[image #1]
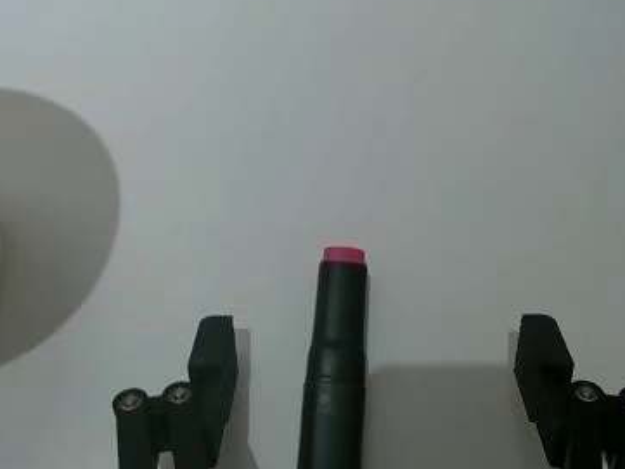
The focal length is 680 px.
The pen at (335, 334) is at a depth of 17.8 cm.
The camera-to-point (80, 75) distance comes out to 22.5 cm.
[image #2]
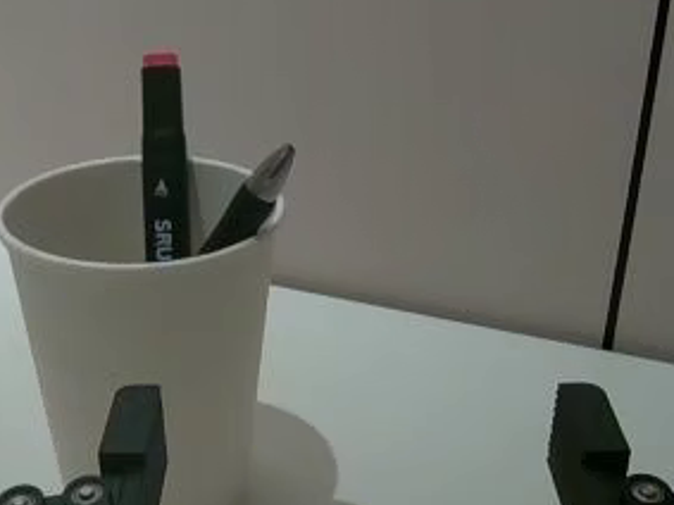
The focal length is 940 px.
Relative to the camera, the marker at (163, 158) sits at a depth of 31.1 cm.
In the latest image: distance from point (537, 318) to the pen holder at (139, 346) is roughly 23.6 cm
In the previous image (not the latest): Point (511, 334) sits 19.6 cm from the camera.
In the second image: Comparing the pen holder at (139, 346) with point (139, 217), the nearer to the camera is the pen holder at (139, 346).
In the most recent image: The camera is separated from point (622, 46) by 38.4 cm.
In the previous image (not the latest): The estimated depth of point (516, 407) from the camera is 18.8 cm.
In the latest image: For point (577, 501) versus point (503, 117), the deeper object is point (503, 117).
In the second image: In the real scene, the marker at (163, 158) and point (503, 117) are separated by 16.8 cm, point to point.
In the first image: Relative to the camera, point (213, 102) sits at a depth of 22.3 cm.
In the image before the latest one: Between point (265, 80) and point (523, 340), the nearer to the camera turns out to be point (523, 340).
